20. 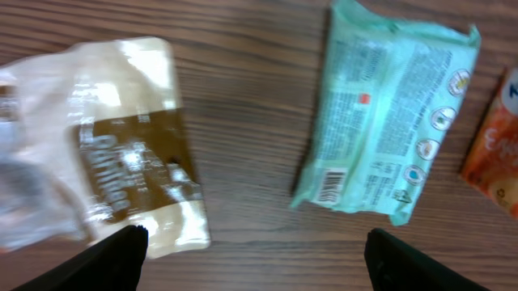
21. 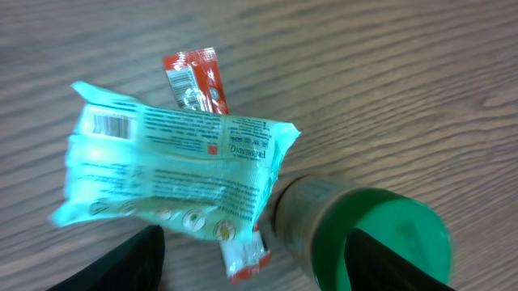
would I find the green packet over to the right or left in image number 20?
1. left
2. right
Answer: 2.
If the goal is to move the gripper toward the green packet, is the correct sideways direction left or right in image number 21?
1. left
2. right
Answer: 1.
